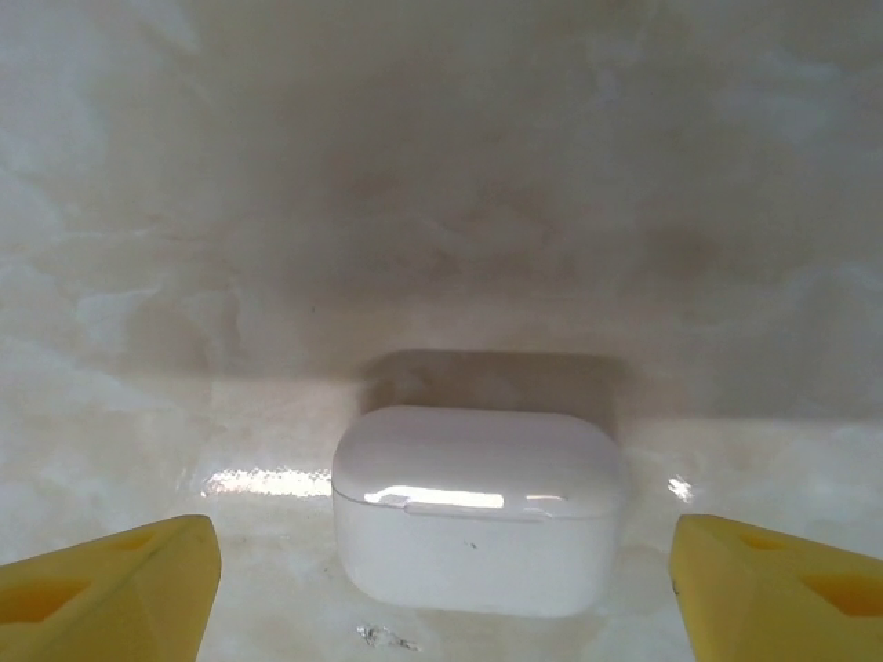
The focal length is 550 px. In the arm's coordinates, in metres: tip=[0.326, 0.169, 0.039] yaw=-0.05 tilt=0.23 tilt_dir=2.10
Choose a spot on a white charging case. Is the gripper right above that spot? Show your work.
White charging case: at (471, 510)
Where the gripper would land: (452, 504)
Gap right in the image ≈ 0.004 m
Gap up in the image ≈ -0.001 m
Image right, in the arm's axes = (cos(yaw), sin(yaw)) = (cos(-0.05), sin(-0.05)) = (0.999, -0.050)
Image up, in the arm's axes = (-sin(yaw), cos(yaw)) = (0.050, 0.999)
Move = gap right · image right + gap up · image up = 0.004 · (0.999, -0.050) + (-0.001) · (0.050, 0.999) = (0.004, -0.001) m
Target = tip + move = (0.326, 0.169) + (0.004, -0.001) = (0.330, 0.168) m
Length of the move = √(0.004² + (-0.001)²) = 0.004 m
Lined up (within 0.02 m)? 0.004 < 0.02, so yes
